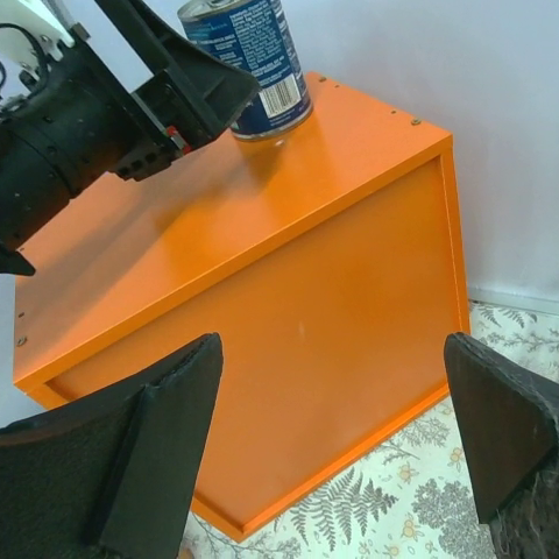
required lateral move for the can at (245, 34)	Left.
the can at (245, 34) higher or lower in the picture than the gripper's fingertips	Higher.
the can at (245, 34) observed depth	355 mm.
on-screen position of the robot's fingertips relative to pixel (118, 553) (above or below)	Above.
